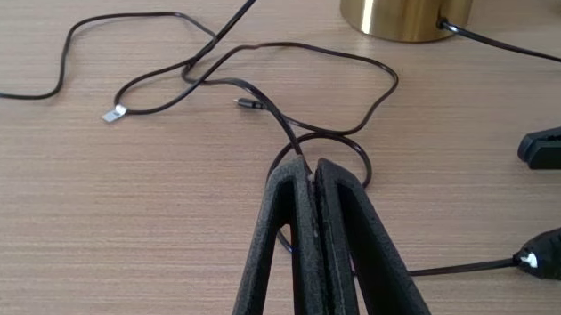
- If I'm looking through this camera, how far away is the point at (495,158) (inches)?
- Roughly 16.0 in from the viewpoint.
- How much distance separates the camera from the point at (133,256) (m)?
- 0.336 m.
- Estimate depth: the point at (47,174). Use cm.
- Somewhere near 38.4 cm.
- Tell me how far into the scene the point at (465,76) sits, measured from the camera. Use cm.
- 47.6 cm.
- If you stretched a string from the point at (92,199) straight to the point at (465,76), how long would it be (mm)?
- About 308 mm.
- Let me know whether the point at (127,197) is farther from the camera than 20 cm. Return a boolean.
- true
